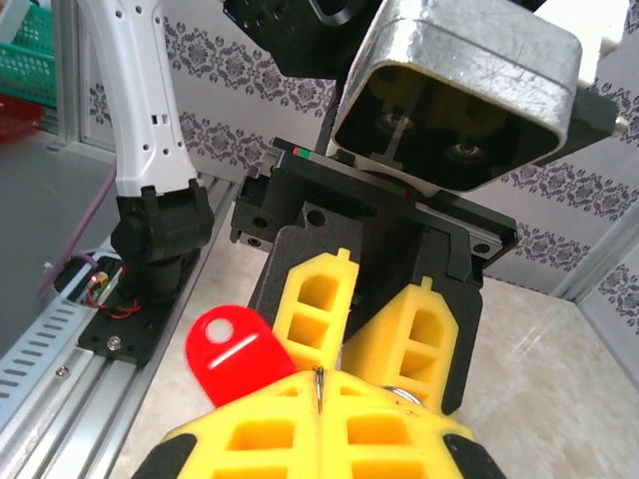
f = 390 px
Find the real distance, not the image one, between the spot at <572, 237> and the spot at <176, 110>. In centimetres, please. Around 76.6 cm.
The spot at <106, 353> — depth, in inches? It's about 15.1 in away.
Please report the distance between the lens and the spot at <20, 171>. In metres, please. Roughly 0.563 m.
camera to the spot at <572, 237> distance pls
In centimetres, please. 77.6 cm.
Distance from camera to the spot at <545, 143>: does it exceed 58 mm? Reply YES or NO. YES
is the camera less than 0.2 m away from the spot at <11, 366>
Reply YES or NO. NO
